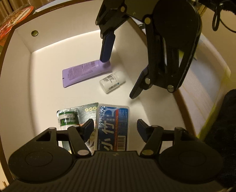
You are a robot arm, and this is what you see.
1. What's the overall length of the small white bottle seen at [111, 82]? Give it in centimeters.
Around 5.3 cm.
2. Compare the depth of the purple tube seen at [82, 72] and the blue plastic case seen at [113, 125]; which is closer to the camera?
The blue plastic case.
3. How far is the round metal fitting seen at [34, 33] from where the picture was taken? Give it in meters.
Around 0.189 m.
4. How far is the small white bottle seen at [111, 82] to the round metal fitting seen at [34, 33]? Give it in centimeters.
Around 24.1 cm.
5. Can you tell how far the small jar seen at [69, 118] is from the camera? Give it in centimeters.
Around 17.6 cm.
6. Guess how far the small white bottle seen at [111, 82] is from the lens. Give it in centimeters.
Around 20.6 cm.
